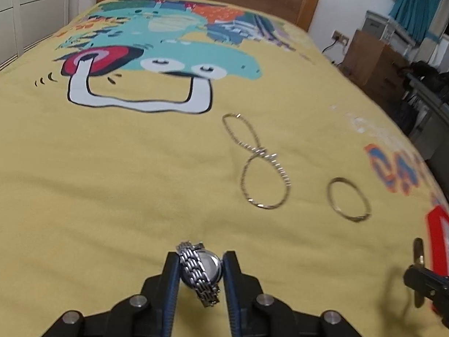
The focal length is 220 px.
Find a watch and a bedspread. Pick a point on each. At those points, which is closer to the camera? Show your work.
Watch: at (200, 272), depth ~ 10.9 cm
Bedspread: at (59, 190), depth ~ 18.5 cm
Compare the depths: 10.9 < 18.5
Closer: watch
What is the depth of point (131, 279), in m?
0.154
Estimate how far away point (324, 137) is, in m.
0.310
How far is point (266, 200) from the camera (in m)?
0.215
